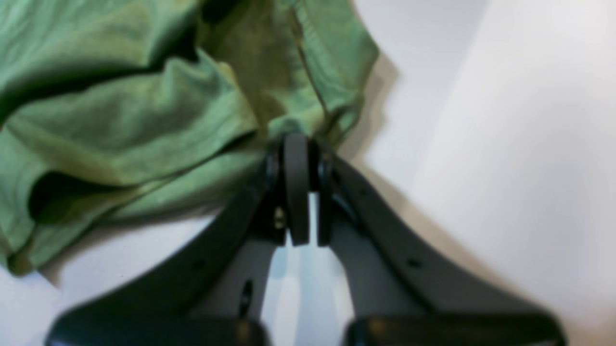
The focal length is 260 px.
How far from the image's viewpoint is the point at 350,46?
114 millimetres

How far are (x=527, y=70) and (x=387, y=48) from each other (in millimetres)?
70

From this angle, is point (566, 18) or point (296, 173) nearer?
point (296, 173)

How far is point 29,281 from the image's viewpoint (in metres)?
0.13

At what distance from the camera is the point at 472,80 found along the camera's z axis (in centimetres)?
12.9

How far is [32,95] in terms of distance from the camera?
0.374 ft

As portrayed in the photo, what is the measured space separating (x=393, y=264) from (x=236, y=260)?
3.6cm

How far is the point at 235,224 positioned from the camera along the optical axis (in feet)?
0.23

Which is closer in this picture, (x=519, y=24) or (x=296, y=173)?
(x=296, y=173)

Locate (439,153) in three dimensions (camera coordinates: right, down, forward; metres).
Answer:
(0.063, -0.010, 0.127)

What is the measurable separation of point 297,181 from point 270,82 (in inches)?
2.09

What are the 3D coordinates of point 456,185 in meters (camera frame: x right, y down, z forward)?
(0.071, 0.006, 0.127)

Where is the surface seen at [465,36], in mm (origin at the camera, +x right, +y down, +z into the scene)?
(78, -68, 131)

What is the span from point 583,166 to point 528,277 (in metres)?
0.06

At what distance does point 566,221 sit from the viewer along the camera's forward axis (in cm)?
12.4

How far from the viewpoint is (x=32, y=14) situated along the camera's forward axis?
13.2cm

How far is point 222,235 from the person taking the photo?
2.63 inches

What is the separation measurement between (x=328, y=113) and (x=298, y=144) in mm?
27

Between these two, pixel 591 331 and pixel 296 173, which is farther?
pixel 591 331

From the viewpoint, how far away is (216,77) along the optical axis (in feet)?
0.35

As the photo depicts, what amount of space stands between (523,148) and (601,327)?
0.304 ft
